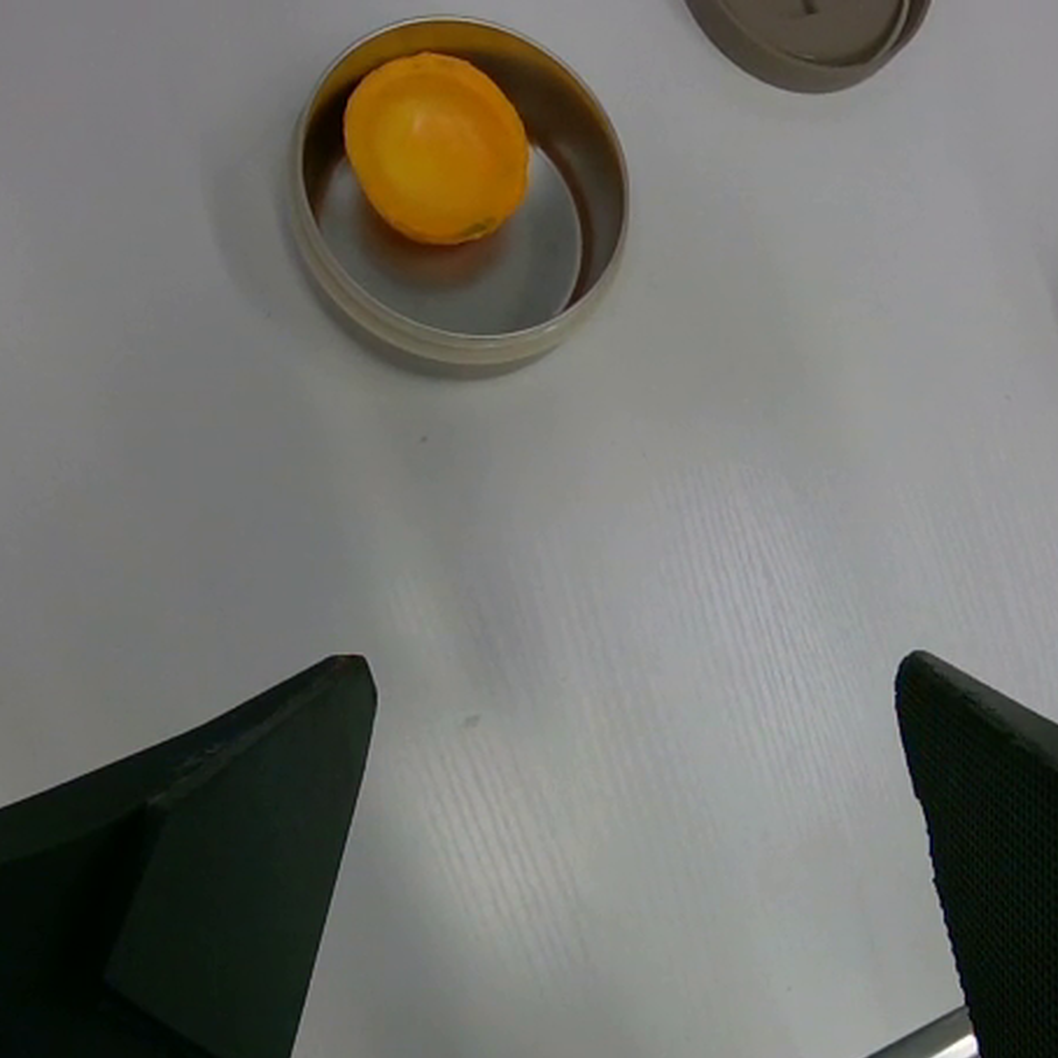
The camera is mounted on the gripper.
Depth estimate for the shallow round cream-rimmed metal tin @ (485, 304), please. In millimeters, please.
345 millimeters
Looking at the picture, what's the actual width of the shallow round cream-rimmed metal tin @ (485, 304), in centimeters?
11.3 centimeters
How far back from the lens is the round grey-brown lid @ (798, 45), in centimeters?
38.4 centimeters
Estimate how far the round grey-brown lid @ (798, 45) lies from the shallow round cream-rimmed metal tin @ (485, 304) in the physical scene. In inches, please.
7.1 inches
